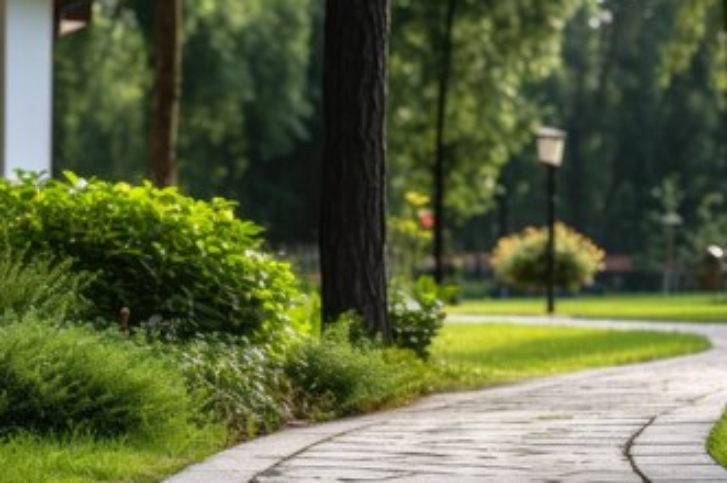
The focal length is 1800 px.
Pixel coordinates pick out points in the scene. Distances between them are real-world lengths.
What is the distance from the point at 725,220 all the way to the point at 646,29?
75.4 ft

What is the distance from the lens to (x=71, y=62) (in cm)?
4383

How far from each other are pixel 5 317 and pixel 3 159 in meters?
7.23

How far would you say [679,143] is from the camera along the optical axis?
72.6m

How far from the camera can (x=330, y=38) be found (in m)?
12.5

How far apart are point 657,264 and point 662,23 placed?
47.0 feet

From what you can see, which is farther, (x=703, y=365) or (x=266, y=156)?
(x=266, y=156)

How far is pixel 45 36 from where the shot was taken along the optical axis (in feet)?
53.8

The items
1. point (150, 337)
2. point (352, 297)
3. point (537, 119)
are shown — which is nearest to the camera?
point (150, 337)

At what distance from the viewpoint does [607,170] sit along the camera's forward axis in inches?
2915

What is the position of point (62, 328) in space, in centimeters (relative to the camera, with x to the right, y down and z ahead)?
(-158, 45, 947)

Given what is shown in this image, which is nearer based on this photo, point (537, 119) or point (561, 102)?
point (537, 119)

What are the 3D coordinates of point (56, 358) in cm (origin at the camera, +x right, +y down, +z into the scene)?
(-140, 53, 820)

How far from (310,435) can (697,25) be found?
29010mm

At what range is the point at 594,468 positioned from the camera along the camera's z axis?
7.28 meters

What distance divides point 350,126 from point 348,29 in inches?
26.3

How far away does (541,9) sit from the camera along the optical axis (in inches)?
1573

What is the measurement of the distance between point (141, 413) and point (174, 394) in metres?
0.29

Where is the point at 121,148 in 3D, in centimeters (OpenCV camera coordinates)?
(-633, -244, 4750)

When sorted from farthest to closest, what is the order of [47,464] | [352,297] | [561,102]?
[561,102] → [352,297] → [47,464]

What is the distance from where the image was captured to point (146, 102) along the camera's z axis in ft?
152

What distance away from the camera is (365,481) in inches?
271

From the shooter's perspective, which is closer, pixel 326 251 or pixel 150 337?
pixel 150 337
